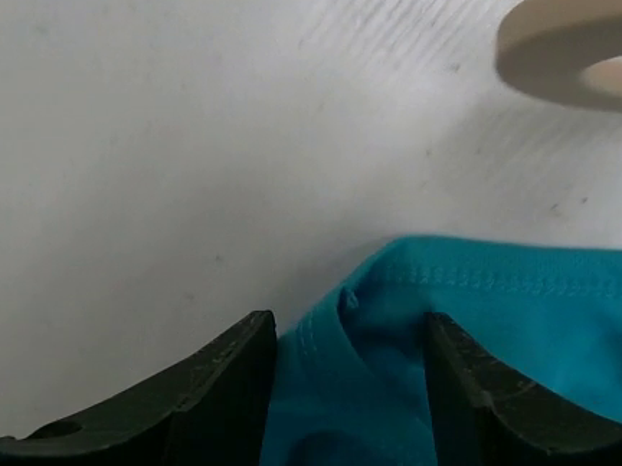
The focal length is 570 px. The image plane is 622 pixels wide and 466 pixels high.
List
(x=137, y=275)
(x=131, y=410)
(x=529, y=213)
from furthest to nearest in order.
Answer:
(x=137, y=275) > (x=529, y=213) > (x=131, y=410)

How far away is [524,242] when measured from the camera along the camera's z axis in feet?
0.47

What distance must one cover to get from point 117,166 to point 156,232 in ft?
0.07

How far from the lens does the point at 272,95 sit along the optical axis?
0.489ft

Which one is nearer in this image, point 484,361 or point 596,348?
point 484,361

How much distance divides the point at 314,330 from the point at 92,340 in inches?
2.94

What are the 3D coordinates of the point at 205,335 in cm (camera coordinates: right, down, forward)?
(-3.1, 3.1, 16.9)

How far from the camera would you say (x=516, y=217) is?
0.14m

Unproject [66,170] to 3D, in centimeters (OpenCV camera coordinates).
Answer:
(-6.8, -1.7, 16.5)

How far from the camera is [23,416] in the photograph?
18.9 cm

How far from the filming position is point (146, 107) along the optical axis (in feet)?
0.51

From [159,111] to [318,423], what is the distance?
0.09 meters

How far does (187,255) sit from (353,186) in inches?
2.04

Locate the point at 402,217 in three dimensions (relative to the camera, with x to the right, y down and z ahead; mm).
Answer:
(25, -4, 150)

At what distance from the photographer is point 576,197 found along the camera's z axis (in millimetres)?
140

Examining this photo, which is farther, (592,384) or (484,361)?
(592,384)

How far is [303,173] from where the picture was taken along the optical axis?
152 mm

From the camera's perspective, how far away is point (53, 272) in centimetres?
17.4

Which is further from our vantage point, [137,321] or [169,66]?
[137,321]

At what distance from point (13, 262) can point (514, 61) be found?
0.15 m

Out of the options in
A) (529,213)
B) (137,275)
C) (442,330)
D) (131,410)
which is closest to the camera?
(131,410)

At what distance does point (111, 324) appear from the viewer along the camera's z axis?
0.573 ft
